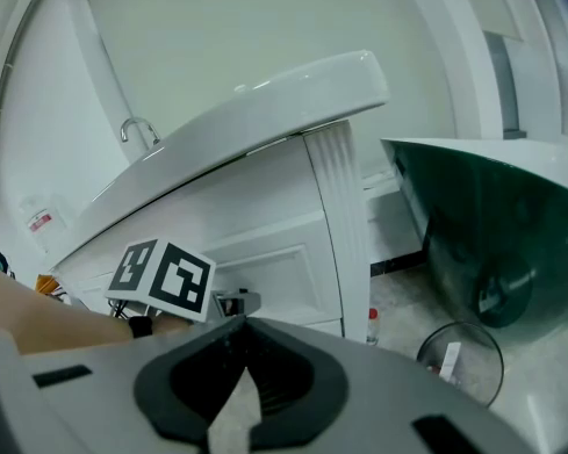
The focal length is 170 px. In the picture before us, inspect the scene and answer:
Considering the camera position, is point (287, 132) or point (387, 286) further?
point (387, 286)

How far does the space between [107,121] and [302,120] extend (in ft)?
3.118

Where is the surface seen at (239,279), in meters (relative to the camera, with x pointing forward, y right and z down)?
(0.254, -0.066, 0.081)

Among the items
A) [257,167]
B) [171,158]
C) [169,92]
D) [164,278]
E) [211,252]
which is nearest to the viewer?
[164,278]

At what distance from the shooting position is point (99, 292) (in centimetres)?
32.5

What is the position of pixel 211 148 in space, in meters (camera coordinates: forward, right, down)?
(0.137, -0.061, -0.070)

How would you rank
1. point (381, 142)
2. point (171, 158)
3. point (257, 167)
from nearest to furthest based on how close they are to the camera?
1. point (171, 158)
2. point (257, 167)
3. point (381, 142)

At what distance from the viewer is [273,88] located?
0.115m

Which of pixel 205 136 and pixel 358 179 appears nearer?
pixel 205 136

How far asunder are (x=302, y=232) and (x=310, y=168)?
0.241 ft

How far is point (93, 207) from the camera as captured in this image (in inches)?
6.37

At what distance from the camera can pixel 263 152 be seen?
174 millimetres

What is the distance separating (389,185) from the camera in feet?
2.236

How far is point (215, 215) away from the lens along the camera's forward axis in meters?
0.209

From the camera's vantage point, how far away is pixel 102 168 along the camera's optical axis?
57.8cm

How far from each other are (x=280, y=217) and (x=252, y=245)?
0.167ft

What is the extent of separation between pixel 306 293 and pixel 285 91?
0.838ft

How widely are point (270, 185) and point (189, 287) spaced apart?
0.437 feet

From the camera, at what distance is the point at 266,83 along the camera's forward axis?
0.372 feet

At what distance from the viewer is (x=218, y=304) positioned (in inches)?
6.85

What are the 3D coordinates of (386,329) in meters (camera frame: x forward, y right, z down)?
(0.604, 0.419, 0.395)

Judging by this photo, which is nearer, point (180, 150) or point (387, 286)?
point (180, 150)

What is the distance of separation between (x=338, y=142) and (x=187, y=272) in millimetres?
193
